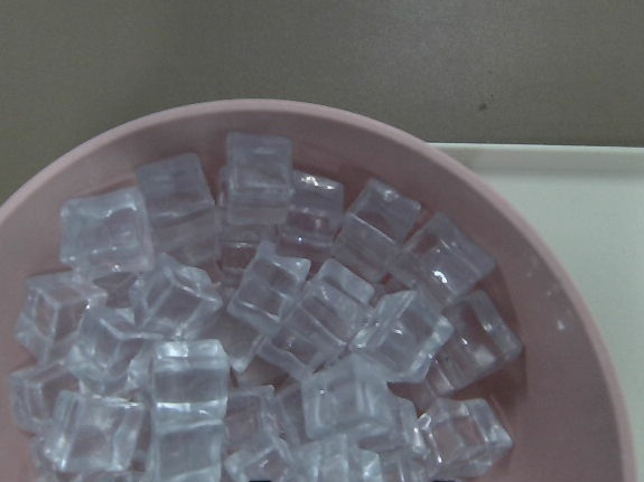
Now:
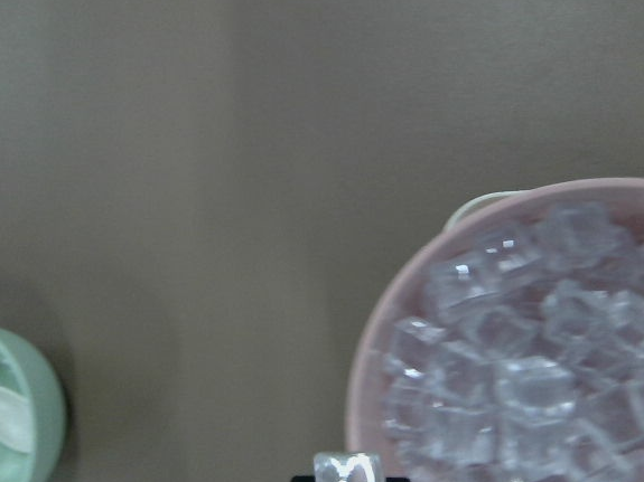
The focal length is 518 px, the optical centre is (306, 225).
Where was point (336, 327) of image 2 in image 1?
hidden
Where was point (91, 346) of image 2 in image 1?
out of view
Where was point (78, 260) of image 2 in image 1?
out of view
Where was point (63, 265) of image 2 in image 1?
out of view
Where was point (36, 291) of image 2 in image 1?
out of view
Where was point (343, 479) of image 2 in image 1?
out of view
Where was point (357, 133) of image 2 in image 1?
[102, 57]
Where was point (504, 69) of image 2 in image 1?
[275, 0]
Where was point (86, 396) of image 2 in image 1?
out of view
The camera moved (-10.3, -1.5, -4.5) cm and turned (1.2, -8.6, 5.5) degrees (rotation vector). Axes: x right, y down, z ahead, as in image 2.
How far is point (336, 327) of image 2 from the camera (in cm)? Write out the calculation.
In image 1: hidden, so can't triangulate
Estimated depth ≈ 31.4 cm
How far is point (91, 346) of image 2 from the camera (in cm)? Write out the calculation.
In image 1: out of view, so can't triangulate
Estimated depth ≈ 35.9 cm
